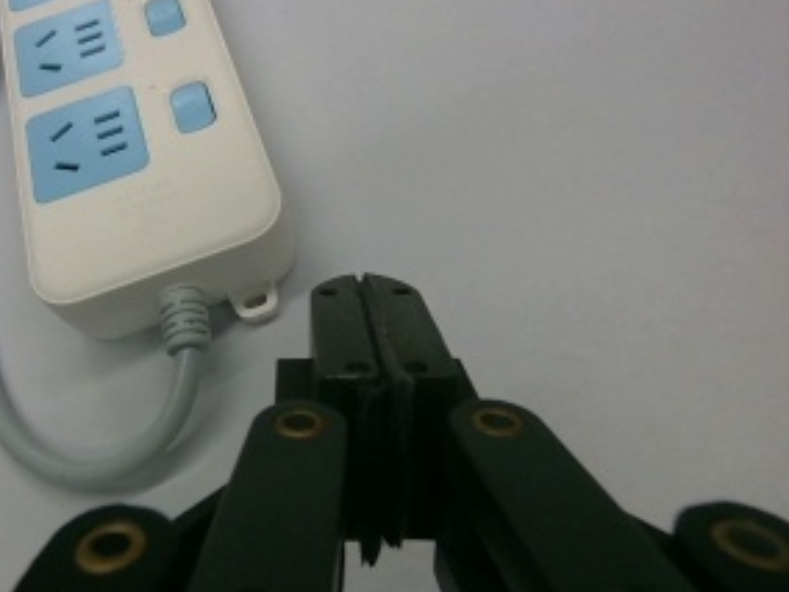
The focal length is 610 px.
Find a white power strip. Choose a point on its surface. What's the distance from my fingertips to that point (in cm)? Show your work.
Where the fingertips would meet: pixel (362, 324), depth ≈ 11.4 cm
White power strip: pixel (154, 212), depth ≈ 16.1 cm
Ahead = object depth − fingertip depth = 16.1 − 11.4 = 4.7 cm
Right of the fingertips ≈ -5.2 cm
Down from the fingertips ≈ -2.7 cm
Total distance = √(ahead² + right² + down²) = √(4.7² + (-5.2)² + (-2.7)²) = 7.5 cm
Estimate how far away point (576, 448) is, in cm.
15.1
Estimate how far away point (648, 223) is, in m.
0.174
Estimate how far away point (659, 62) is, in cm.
19.9
